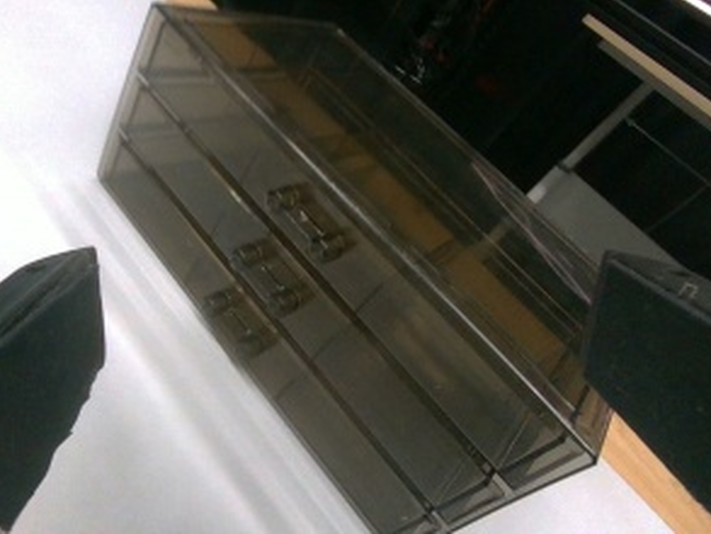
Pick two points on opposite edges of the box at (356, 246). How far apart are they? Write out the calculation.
Actual size ≈ 23.3 cm
Edges: (157, 5), (550, 480)
Size in pixels = sqrt((550 - 157)^2 + (480 - 5)^2) = 617 px
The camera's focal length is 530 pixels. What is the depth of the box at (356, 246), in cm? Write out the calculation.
Depth = focal length * actual size / size in pixels = 530 * 23.3 / 617 = 20.0 cm
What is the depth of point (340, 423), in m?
0.217
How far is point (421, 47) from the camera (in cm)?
196.4
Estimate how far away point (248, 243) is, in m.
0.226
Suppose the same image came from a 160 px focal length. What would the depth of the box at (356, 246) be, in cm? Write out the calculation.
Depth = focal length * actual size / size in pixels = 160 * 23.3 / 617 = 6.0 cm
